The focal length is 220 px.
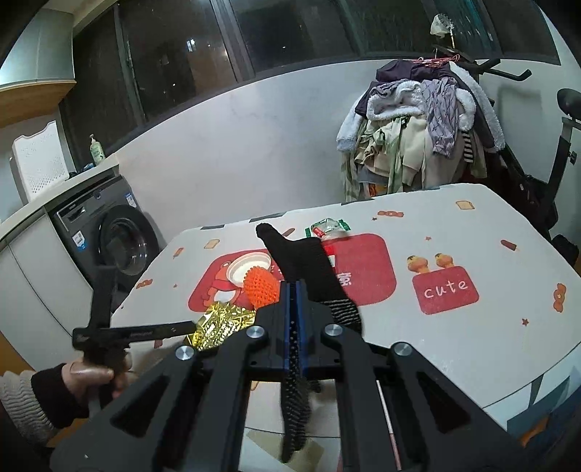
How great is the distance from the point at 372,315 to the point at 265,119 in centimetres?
108.1

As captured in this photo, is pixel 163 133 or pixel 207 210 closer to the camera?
pixel 163 133

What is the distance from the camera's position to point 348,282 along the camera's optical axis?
33.3 cm

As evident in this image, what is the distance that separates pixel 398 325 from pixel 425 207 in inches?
12.24

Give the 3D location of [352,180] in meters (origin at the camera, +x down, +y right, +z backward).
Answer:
(-0.267, 0.313, -1.091)

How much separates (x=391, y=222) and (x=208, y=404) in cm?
45.8

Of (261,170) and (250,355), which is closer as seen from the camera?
(250,355)

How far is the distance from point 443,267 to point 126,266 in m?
1.382

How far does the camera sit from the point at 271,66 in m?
1.060

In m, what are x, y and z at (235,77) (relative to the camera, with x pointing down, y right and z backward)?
(-0.916, -0.329, -1.065)

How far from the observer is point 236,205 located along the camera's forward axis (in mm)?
1268

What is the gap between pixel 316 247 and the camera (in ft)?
0.540

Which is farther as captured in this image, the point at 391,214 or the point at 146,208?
the point at 146,208

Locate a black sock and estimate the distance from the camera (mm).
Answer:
[301,265], 155 mm

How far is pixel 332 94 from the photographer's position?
101.0 centimetres

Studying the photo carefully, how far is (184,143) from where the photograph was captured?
1065 millimetres

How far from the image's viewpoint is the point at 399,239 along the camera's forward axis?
0.380 metres

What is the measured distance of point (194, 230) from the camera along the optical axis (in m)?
0.705
